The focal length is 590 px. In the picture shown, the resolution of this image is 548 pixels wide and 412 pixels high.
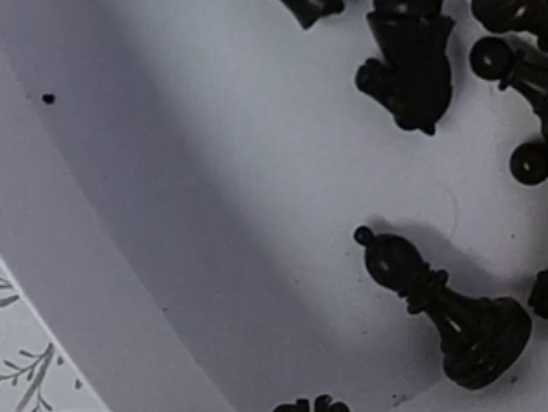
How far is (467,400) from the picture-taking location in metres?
0.111

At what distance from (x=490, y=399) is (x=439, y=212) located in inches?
1.55

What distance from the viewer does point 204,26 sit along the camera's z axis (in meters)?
0.100

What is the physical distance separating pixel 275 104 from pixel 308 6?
1.9 cm

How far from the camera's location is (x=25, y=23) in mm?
100

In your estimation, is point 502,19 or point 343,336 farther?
point 343,336

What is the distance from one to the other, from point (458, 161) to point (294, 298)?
0.134 feet

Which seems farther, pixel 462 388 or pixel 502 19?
pixel 462 388

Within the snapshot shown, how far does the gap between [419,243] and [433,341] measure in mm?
22

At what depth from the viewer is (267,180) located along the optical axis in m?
0.108

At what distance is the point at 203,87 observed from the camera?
0.338 ft

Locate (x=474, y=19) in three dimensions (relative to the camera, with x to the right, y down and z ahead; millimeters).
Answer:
(37, -34, 100)

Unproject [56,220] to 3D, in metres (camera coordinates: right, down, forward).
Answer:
(-0.033, 0.003, 0.086)

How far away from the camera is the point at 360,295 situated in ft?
0.373

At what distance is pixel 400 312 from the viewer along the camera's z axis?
11.5cm

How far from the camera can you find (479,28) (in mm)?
101

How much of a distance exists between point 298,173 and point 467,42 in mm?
40

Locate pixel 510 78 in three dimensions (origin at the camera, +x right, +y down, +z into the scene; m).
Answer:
(0.043, -0.022, 0.099)

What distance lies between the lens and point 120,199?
108mm
